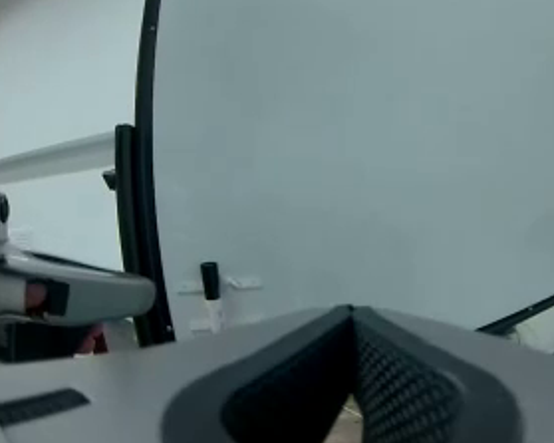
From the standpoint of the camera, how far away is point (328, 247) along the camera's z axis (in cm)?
32.9

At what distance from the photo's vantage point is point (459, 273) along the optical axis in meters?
0.341

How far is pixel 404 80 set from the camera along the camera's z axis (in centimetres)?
31.7

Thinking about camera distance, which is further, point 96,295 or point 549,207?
point 549,207

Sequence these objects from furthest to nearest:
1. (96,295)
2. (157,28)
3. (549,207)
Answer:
(549,207) > (157,28) > (96,295)

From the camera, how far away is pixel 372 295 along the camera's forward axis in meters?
0.335

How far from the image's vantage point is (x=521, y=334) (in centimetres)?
114.9

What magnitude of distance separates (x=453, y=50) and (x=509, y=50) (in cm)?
11.8

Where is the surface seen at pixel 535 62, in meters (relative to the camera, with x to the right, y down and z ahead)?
(0.413, -0.248, 0.322)

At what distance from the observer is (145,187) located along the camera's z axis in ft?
1.029

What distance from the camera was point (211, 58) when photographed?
306mm

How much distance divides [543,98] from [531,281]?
299mm

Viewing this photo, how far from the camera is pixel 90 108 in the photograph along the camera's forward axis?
1.736 m

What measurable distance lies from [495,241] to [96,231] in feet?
6.855

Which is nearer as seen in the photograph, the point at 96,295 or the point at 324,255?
the point at 96,295

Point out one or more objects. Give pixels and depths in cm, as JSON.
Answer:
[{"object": "whiteboard", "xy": [394, 106], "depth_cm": 31.9}]

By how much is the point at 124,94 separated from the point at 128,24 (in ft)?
1.530

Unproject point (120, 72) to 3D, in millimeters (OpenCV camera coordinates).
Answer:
(-1013, -857, 1688)
